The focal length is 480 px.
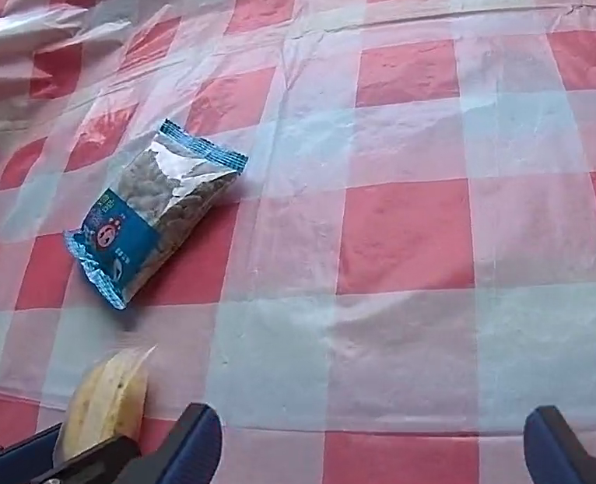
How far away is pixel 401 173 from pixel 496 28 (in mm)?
124

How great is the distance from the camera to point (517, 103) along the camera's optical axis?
21.6cm

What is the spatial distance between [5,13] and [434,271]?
51.2 centimetres

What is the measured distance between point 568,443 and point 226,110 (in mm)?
262

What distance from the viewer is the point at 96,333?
237 millimetres

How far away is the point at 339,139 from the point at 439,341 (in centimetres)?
11.9

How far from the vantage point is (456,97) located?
0.23 meters

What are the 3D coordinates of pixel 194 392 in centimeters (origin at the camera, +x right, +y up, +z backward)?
(-4.6, -6.4, -19.7)

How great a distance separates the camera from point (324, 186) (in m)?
0.23

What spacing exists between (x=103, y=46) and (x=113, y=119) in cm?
13.1

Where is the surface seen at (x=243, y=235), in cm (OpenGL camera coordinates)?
(-2.7, 0.3, -23.2)

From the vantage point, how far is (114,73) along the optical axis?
15.22 inches

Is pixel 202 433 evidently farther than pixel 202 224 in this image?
No

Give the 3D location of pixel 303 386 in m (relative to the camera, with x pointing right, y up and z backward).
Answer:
(0.001, -0.056, -0.181)

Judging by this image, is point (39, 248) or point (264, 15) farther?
point (264, 15)

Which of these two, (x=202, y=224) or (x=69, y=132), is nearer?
(x=202, y=224)

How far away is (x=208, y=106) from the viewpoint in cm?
29.9

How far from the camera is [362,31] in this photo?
0.29m

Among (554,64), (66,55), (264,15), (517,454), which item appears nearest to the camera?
(517,454)

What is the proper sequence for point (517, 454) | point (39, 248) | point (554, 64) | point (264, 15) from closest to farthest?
point (517, 454)
point (554, 64)
point (39, 248)
point (264, 15)

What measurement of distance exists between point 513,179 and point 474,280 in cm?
5.3

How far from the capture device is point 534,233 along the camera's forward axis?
0.18 metres

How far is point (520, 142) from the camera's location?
20.3cm
